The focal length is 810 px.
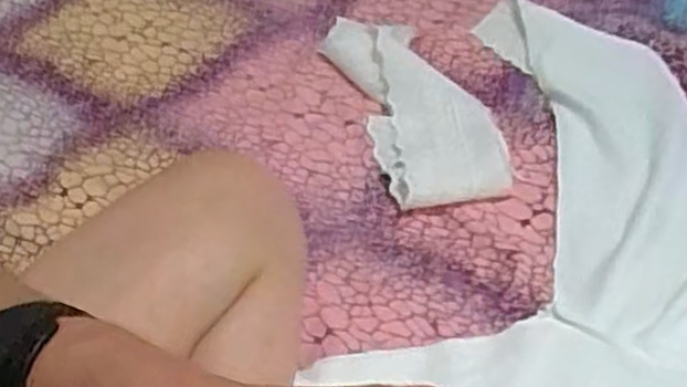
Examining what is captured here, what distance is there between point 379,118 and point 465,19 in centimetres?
21.7

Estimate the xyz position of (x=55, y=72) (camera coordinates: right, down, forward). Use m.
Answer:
(-0.297, -0.124, 0.804)

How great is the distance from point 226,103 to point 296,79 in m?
0.077

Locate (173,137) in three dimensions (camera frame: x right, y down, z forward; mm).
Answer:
(-156, -51, 729)

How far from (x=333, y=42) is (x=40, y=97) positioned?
11.88 inches

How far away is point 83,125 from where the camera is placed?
74.4 cm

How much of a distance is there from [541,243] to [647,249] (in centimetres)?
7.9

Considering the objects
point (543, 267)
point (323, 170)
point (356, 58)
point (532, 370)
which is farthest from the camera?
point (356, 58)

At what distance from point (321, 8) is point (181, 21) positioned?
160 mm

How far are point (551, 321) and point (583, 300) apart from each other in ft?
0.108

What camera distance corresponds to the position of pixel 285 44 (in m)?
0.850

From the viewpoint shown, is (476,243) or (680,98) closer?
(476,243)

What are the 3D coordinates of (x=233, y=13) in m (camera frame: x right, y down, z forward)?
(-0.124, -0.203, 0.896)

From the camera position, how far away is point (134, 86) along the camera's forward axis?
798 mm

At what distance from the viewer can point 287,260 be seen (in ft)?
1.659

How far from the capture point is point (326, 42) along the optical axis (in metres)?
0.838

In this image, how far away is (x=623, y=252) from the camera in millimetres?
658

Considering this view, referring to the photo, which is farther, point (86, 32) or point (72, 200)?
point (86, 32)

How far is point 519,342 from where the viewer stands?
1.970ft

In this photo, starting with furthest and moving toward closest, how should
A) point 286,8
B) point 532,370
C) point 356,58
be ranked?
point 286,8 > point 356,58 > point 532,370

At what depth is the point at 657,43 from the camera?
875mm

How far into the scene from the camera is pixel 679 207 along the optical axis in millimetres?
690

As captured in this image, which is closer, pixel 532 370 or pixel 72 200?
pixel 532 370
